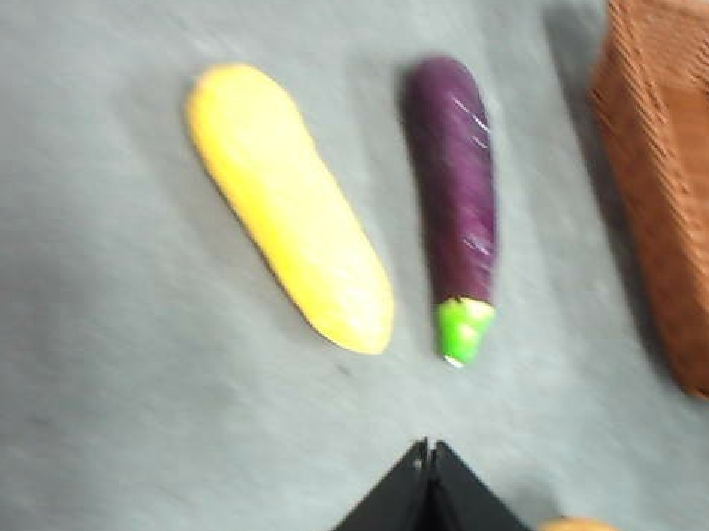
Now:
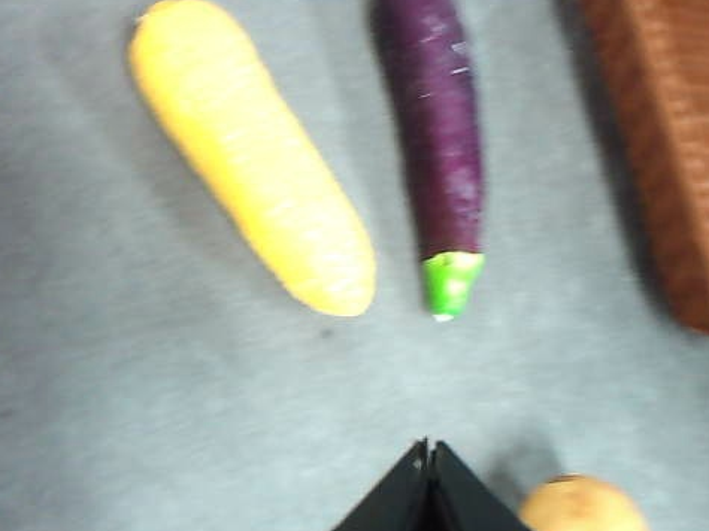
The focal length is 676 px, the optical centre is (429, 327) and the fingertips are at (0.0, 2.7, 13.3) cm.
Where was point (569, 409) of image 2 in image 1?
[572, 461]
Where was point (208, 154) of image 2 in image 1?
[249, 198]
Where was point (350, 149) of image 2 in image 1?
[375, 209]
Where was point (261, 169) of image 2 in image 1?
[298, 211]
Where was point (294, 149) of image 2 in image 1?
[328, 197]
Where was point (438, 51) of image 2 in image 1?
[462, 125]
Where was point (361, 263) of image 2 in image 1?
[382, 303]
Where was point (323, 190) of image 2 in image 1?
[351, 235]
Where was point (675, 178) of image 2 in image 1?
[679, 247]
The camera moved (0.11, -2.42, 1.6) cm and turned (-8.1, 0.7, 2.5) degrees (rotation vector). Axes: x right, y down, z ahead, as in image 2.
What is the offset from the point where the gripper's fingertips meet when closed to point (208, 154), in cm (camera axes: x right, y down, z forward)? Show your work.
In image 1: (249, 198)
Lens distortion: small
With the camera's turn undone = (249, 198) rotated by (8.1, -0.7, -2.5) degrees = (225, 104)
Disparity in y = 104 − 154 = -50 px
Pixels from centre = 104 − 327 = -223 px
Depth = (focal length × move down − pixels from centre × move ahead) ÷ disparity = (676 × (-2.42) − (-223) × 1.6) ÷ (-50) = (-1635.92 − (-356.8)) ÷ (-50) = -1279.12 ÷ (-50) = 25.6 cm
Right of the camera = (x − centre x) × depth ÷ focal length = (208 − 429) × 25.6 ÷ 676 = -8.4 cm
Down from the camera = (y − centre y) × depth ÷ focal length = (154 − 327) × 25.6 ÷ 676 = -6.6 cm
Offset = (right, down, depth) − fingertips = (-8.4, -6.6, 25.6) − (0.0, 2.7, 13.3) = (-8.4, -9.3, 12.3) cm
Would the fingertips close on that exact spot? no
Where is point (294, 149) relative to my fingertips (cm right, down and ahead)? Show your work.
In image 1: (328, 197)
Lens distortion: small
With the camera's turn undone = (328, 197) rotated by (8.1, -0.7, -2.5) degrees = (308, 99)
Disparity in y = 99 − 149 = -50 px
Pixels from centre = 99 − 327 = -228 px
Depth = (focal length × move down − pixels from centre × move ahead) ÷ disparity = (676 × (-2.42) − (-228) × 1.6) ÷ (-50) = (-1635.92 − (-364.8)) ÷ (-50) = -1271.12 ÷ (-50) = 25.4 cm
Right of the camera = (x − centre x) × depth ÷ focal length = (294 − 429) × 25.4 ÷ 676 = -5.1 cm
Down from the camera = (y − centre y) × depth ÷ focal length = (149 − 327) × 25.4 ÷ 676 = -6.7 cm
Offset = (right, down, depth) − fingertips = (-5.1, -6.7, 25.4) − (0.0, 2.7, 13.3) = (-5.1, -9.4, 12.1) cm
Would the fingertips close on that exact spot? no
